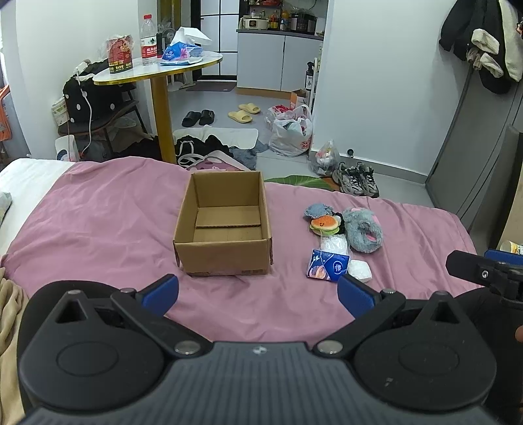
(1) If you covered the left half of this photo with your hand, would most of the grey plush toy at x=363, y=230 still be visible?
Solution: yes
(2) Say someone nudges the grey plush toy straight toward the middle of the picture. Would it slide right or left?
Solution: left
